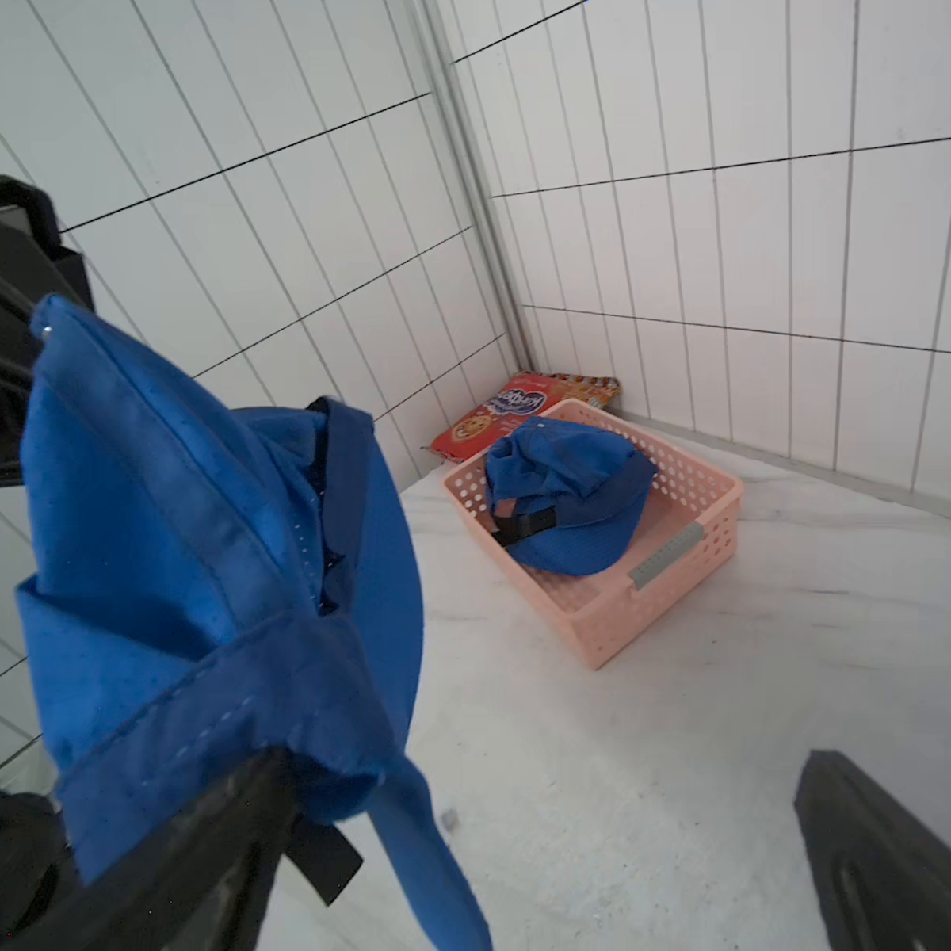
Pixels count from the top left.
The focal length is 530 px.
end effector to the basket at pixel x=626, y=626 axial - 12.2 in
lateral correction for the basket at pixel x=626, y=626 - right
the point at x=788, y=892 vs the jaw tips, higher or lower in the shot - lower
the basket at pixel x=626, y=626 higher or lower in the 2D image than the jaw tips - higher
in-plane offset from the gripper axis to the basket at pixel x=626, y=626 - 2.9 in right / 9.4 in down
